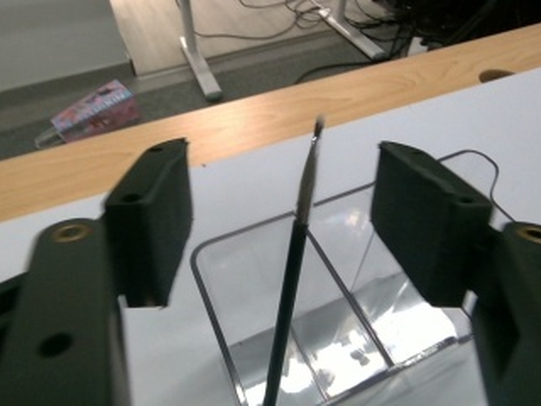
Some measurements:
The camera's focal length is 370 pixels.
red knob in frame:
No.
